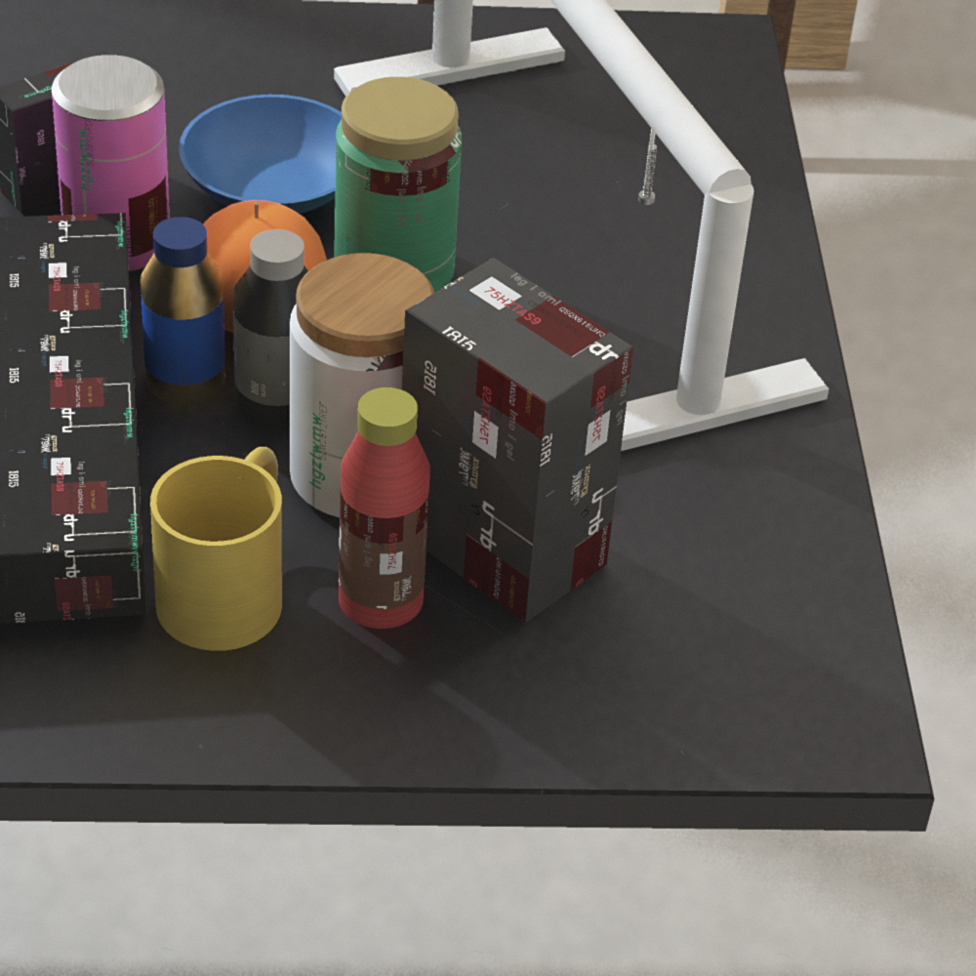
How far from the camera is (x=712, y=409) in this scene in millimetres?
1451

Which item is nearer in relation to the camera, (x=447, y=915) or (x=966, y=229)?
(x=447, y=915)

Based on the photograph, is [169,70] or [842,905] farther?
[842,905]

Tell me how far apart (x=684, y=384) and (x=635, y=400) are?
33 millimetres

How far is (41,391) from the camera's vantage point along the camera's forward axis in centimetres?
137.5

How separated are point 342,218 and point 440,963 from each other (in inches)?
27.36

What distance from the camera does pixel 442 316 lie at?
1273 millimetres

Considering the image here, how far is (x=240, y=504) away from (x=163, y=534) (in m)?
0.067

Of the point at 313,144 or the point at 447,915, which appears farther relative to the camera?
the point at 447,915

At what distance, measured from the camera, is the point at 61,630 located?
1.314m

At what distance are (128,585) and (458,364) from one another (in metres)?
0.213

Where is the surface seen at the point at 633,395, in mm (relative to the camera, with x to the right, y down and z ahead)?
(87, -55, 1478)

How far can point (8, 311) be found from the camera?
142.3cm

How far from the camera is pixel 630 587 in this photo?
136.1cm

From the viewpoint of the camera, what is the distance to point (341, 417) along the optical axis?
52.31 inches

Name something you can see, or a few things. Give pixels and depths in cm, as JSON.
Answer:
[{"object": "bowl", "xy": [264, 151], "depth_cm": 162.9}]

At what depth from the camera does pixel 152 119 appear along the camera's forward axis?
1470 millimetres

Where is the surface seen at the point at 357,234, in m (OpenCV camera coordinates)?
(-0.078, -0.152, 1.493)
